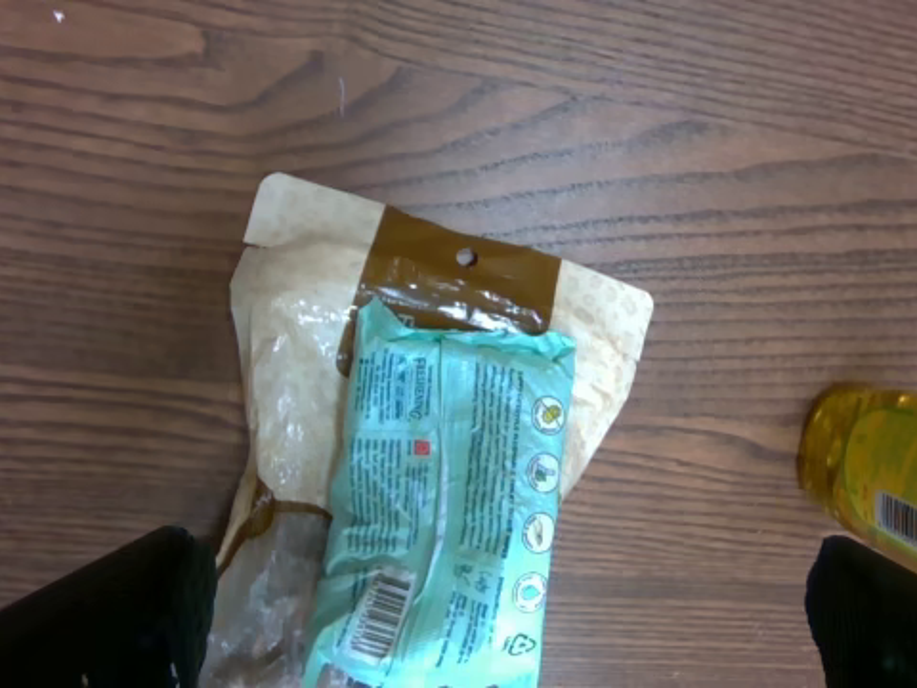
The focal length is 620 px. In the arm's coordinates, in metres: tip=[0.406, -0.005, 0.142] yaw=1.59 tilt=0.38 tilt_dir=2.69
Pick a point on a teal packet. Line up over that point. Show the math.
Teal packet: at (444, 495)
Spot straight below the gripper: (440, 410)
Error right in the picture ≈ 0.001 m
Error up in the picture ≈ -0.027 m
Picture right, in the arm's axes = (cos(yaw), sin(yaw)) = (cos(1.59), sin(1.59)) = (-0.019, 1.000)
Picture up, in the arm's axes = (-sin(yaw), cos(yaw)) = (-1.000, -0.019)
Move = error right × picture right + error up × picture up = 0.001 × (-0.019, 1.000) + (-0.027) × (-1.000, -0.019) = (0.027, 0.002) m
Goal = tip + move = (0.406, -0.005) + (0.027, 0.002) = (0.433, -0.003) m
Distance to move = √(0.027² + 0.002²) = 0.027 m
Lined up to begin with (within 0.02 m)? 0.027 ≥ 0.02, so no
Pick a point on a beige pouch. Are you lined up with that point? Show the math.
Beige pouch: at (291, 344)
Spot straight below the gripper: (440, 410)
Error right in the picture ≈ -0.048 m
Error up in the picture ≈ 0.020 m
Picture right, in the arm's axes = (cos(yaw), sin(yaw)) = (cos(1.59), sin(1.59)) = (-0.019, 1.000)
Picture up, in the arm's axes = (-sin(yaw), cos(yaw)) = (-1.000, -0.019)
Move = error right × picture right + error up × picture up = -0.048 × (-0.019, 1.000) + 0.020 × (-1.000, -0.019) = (-0.019, -0.048) m
Goal = tip + move = (0.406, -0.005) + (-0.019, -0.048) = (0.387, -0.053) m
Distance to move = √((-0.019)² + (-0.048)²) = 0.052 m
Lined up (within 0.02 m)? 0.052 ≥ 0.02, so no
